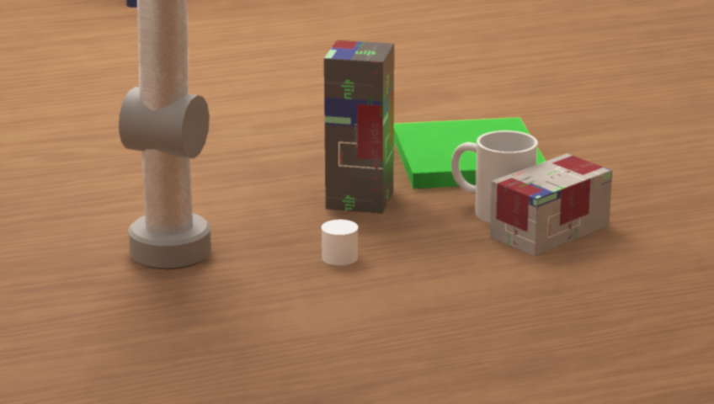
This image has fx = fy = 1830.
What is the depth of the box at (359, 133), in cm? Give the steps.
True size ≈ 20.3 cm
Opposite edges: (359, 41), (359, 211)
Size in pixels = 211 - 41 = 170 px
Depth = focal length · true size / size in pixels = 1830 · 20.3 / 170 = 218.5 cm
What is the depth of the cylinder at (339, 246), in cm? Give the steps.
True size ≈ 5.2 cm
Opposite edges: (339, 220), (339, 264)
Size in pixels = 264 - 220 = 44 px
Depth = focal length · true size / size in pixels = 1830 · 5.2 / 44 = 216.3 cm
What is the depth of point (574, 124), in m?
2.46
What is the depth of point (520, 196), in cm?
206.7
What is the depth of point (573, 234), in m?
2.11
